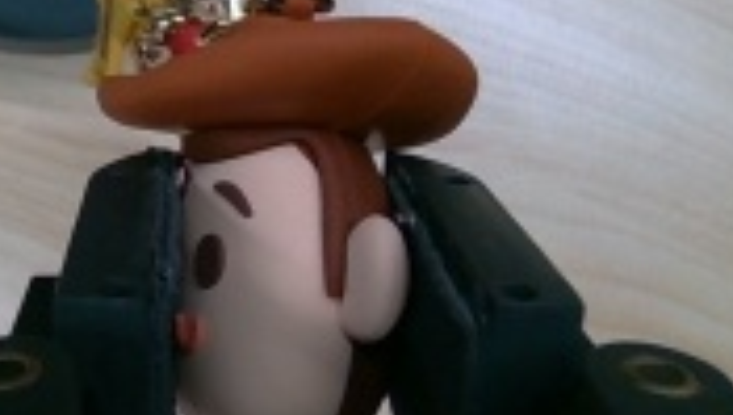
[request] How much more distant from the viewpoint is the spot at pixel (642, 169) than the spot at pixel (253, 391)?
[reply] 229mm
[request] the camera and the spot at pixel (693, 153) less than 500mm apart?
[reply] Yep
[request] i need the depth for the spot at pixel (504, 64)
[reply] 307mm
